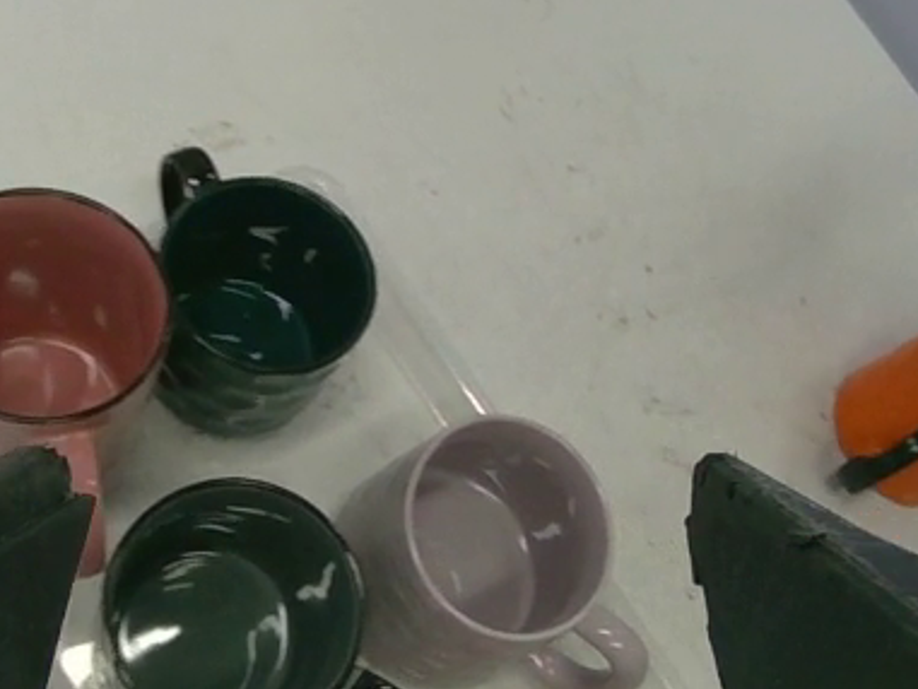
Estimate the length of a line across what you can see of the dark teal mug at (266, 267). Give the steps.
Actual size ≈ 10.6 cm
Endpoints: (265, 430), (268, 179)
Size in pixels = √((268 − 265)² + (430 − 179)²) = 251 px
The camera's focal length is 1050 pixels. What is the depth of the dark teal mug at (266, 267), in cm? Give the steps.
Distance from the camera = focal length × actual size / size in pixels = 1050 × 10.6 / 251 = 44.3 cm
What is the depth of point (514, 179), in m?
0.594
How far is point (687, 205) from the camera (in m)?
0.630
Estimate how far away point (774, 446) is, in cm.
57.6
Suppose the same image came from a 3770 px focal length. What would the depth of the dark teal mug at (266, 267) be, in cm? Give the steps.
Distance from the camera = focal length × actual size / size in pixels = 3770 × 10.6 / 251 = 159.2 cm
